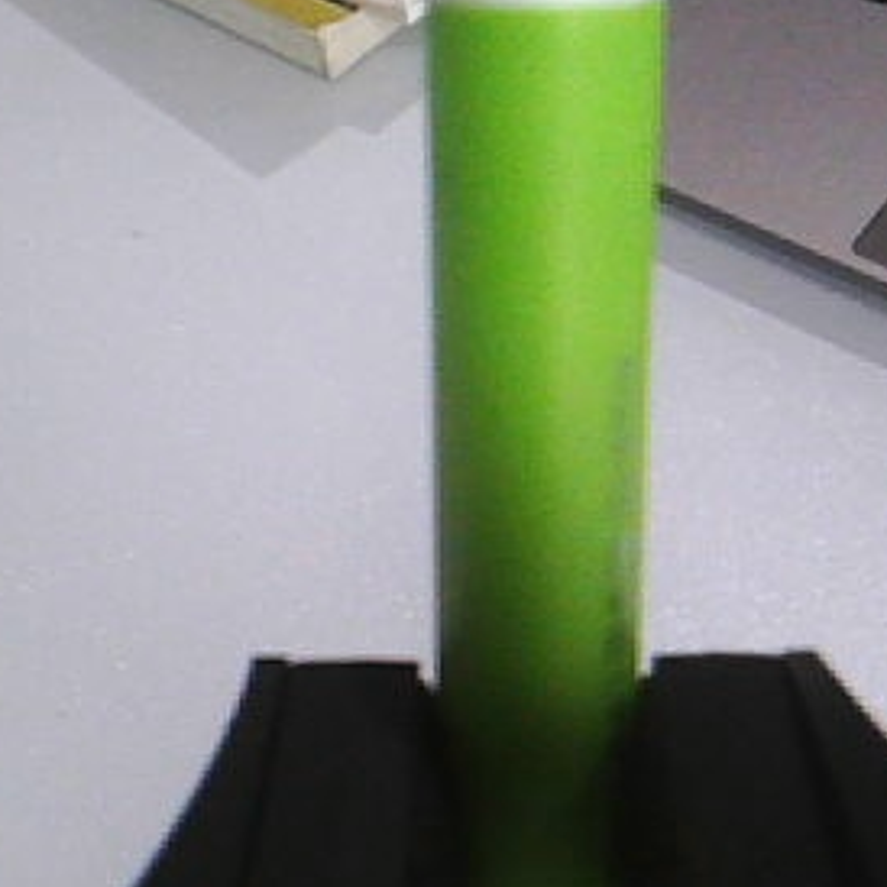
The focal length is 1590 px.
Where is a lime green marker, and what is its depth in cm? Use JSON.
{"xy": [545, 30], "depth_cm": 8.9}
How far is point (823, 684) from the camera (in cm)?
10.8
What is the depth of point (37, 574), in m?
0.321
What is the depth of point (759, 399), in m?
0.348
